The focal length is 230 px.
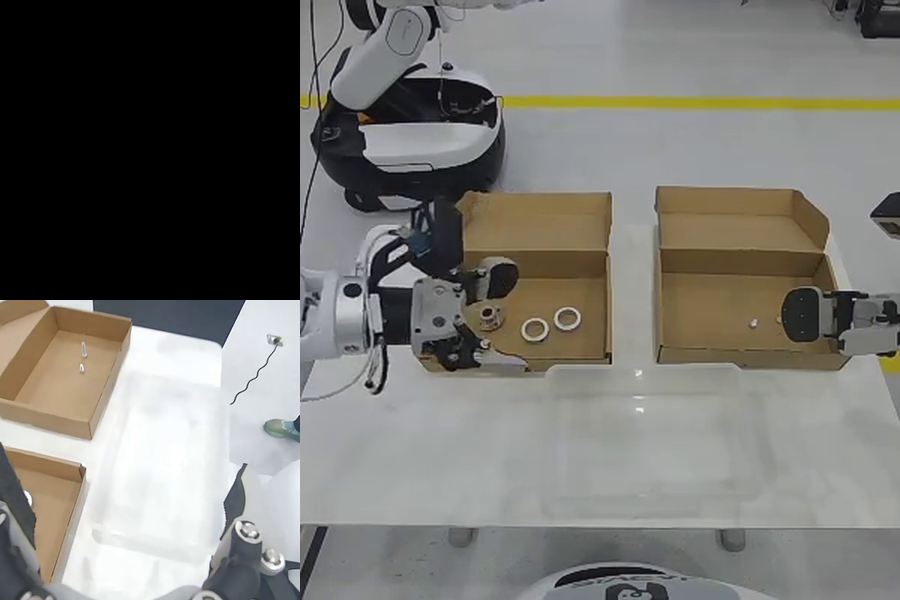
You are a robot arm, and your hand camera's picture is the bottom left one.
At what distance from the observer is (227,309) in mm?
1123

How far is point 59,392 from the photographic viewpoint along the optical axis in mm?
515

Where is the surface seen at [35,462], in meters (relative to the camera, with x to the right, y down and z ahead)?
(-0.202, 0.021, 0.385)

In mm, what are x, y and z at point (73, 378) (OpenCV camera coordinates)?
(-182, -172, 537)

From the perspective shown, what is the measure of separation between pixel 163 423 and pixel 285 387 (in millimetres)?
1510

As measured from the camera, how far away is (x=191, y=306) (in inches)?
44.73

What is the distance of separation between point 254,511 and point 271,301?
2731 millimetres

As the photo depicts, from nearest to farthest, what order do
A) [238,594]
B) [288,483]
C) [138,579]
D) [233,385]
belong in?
[238,594] < [138,579] < [288,483] < [233,385]

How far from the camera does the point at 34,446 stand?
44.6 centimetres

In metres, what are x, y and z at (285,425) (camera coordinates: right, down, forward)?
(0.761, -0.136, 1.381)

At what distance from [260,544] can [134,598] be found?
0.342 m

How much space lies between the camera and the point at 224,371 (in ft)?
5.485

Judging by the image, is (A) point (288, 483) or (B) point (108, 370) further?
(B) point (108, 370)

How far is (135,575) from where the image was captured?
36.5 cm

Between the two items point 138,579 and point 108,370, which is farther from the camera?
point 108,370

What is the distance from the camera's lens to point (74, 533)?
0.380 metres

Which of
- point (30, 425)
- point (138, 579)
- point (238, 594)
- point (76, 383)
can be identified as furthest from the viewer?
point (76, 383)

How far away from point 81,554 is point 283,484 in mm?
377

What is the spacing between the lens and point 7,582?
60 mm

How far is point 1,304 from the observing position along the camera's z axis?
1.894ft

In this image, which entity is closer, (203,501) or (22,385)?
(203,501)

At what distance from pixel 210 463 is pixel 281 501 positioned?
13.9 cm

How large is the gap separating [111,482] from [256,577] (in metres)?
0.378
